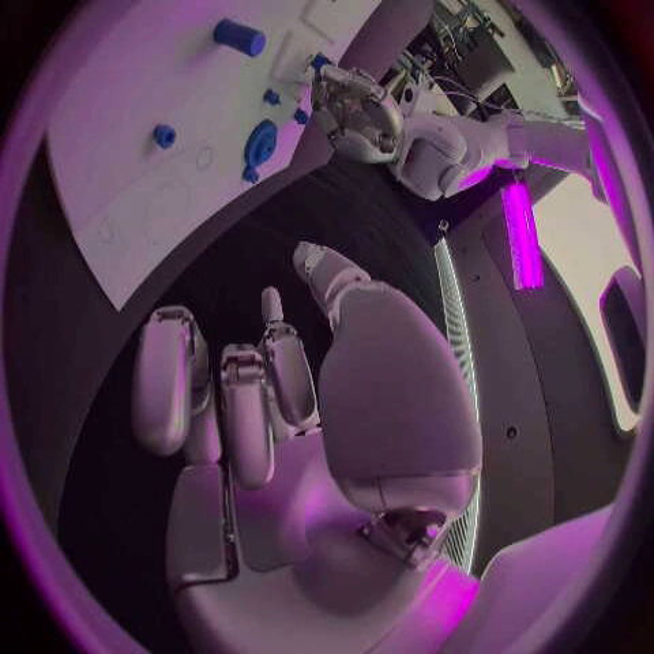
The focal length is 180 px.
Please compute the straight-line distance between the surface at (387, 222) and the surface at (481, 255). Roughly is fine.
Roughly 1.3 metres in a straight line.

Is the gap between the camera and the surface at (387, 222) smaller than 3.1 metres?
yep

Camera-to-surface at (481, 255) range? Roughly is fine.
Somewhere near 1.7 metres.

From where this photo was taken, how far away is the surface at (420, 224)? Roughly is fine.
It's roughly 2.6 metres from the lens.

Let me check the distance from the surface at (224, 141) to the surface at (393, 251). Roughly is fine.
It's about 1.7 metres.

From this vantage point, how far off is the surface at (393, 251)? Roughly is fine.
Approximately 1.6 metres.

